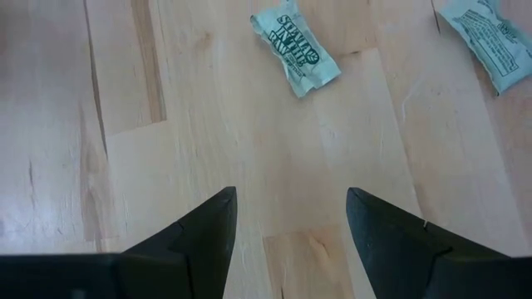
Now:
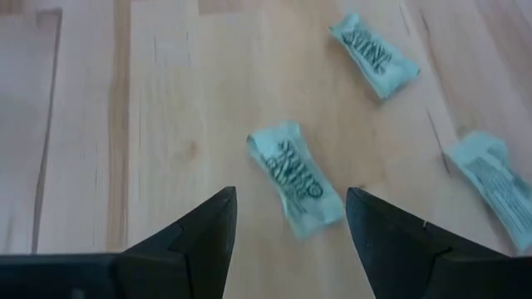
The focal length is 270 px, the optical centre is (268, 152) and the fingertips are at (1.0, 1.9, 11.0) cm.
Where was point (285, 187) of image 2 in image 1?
[286, 56]
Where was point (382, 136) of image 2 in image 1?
[377, 3]
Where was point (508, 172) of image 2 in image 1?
[495, 18]
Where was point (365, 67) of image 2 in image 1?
out of view
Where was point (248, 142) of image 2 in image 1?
[252, 21]
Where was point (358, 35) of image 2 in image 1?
out of view
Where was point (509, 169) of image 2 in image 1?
[497, 15]
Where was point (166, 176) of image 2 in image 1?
[189, 61]
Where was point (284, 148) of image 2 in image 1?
[283, 21]
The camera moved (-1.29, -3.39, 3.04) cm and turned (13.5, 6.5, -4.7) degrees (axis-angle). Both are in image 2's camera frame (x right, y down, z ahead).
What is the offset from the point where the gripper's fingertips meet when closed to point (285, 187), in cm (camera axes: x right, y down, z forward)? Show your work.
Same point in image 1: (286, 56)
Lens distortion: small
With the camera's turn undone = (286, 56) rotated by (-13.5, -6.5, 4.7) degrees = (260, 124)
Disparity in y = 124 − 187 = -63 px
Pixels from centre = 124 − 152 = -28 px
Depth = (focal length × move down − pixels from centre × move ahead) / disparity = (270 × (-3.39) − (-28) × 3.04) / (-63) = (-915.3 − (-85.12)) / (-63) = -830.18 / (-63) = 13.2 cm
Right of the camera = (x − centre x) × depth / focal length = (285 − 268) × 13.2 / 270 = 0.8 cm
Down from the camera = (y − centre y) × depth / focal length = (187 − 152) × 13.2 / 270 = 1.7 cm
From the fingertips = (right, down, depth) − fingertips = (0.8, 1.7, 13.2) − (1.0, 1.9, 11.0) = (-0.2, -0.2, 2.2) cm
Between the fingers? no
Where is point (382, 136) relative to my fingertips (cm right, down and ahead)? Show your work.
Same point in image 1: (377, 3)
Lens distortion: small
With the camera's turn undone = (377, 3) rotated by (-13.5, -6.5, 4.7) degrees = (343, 88)
Disparity in y = 88 − 136 = -48 px
Pixels from centre = 88 − 152 = -64 px
Depth = (focal length × move down − pixels from centre × move ahead) / disparity = (270 × (-3.39) − (-64) × 3.04) / (-48) = (-915.3 − (-194.56)) / (-48) = -720.74 / (-48) = 15.0 cm
Right of the camera = (x − centre x) × depth / focal length = (382 − 268) × 15.0 / 270 = 6.3 cm
Down from the camera = (y − centre y) × depth / focal length = (136 − 152) × 15.0 / 270 = -0.9 cm
From the fingertips = (right, down, depth) − fingertips = (6.3, -0.9, 15.0) − (1.0, 1.9, 11.0) = (5.3, -2.8, 4.0) cm
Between the fingers? no
